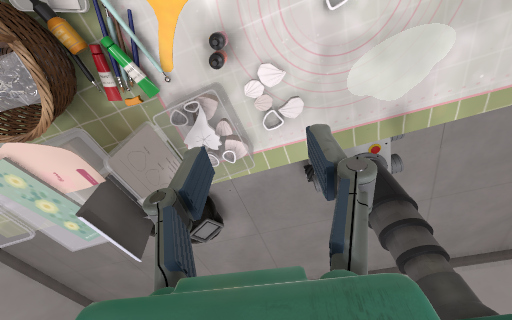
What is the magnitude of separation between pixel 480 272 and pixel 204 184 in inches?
108.38

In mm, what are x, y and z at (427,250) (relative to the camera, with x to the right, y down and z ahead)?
(424, 224, 514)

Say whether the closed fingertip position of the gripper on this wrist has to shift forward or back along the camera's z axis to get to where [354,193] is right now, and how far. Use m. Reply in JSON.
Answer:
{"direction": "back", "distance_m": 0.052}

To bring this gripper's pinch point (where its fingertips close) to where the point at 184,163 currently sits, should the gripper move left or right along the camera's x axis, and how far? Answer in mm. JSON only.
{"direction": "left", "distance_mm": 42}

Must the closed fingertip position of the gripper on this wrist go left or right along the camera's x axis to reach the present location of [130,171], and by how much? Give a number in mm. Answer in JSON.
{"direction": "left", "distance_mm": 150}

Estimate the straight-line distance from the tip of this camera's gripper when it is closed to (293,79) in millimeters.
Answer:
244

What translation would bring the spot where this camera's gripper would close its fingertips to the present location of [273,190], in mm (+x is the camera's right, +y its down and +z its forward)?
(123, 216, 1344)

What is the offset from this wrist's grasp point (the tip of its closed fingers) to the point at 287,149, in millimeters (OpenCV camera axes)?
(60, -20, 274)

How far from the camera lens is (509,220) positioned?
163.1 centimetres

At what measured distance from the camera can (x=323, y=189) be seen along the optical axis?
0.339 ft

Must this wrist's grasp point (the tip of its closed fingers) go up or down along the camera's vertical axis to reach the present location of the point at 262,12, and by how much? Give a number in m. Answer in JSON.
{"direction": "up", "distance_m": 0.198}

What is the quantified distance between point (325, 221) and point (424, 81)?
1.490 meters

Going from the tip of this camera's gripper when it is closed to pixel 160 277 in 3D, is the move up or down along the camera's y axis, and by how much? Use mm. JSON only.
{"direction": "down", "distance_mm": 40}

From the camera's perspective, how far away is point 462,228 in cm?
169.0

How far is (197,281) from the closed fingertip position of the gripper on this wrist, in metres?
0.084

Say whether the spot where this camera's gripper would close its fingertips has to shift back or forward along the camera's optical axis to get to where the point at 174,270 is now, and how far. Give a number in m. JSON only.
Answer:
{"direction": "back", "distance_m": 0.057}

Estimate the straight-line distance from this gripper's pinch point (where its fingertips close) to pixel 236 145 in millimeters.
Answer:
245

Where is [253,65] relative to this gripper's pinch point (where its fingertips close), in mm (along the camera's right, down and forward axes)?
(-5, -144, 190)

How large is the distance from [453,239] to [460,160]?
0.905 meters

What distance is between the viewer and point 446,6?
0.274m
